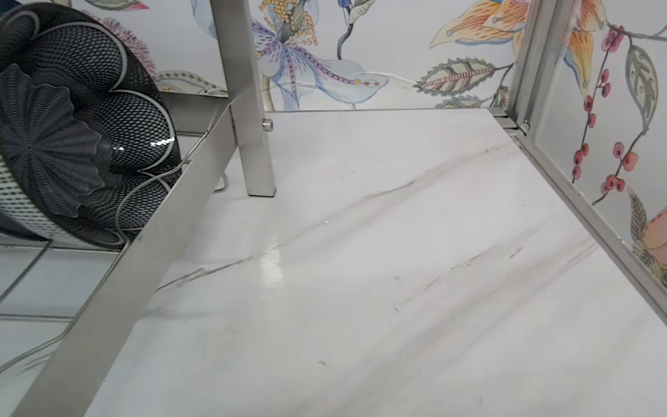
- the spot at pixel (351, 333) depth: 23.4 centimetres
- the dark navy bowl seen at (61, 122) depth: 26.7 centimetres
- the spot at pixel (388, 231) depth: 30.3 centimetres
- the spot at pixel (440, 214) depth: 31.6 centimetres
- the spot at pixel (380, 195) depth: 33.7 centimetres
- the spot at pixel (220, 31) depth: 26.8 centimetres
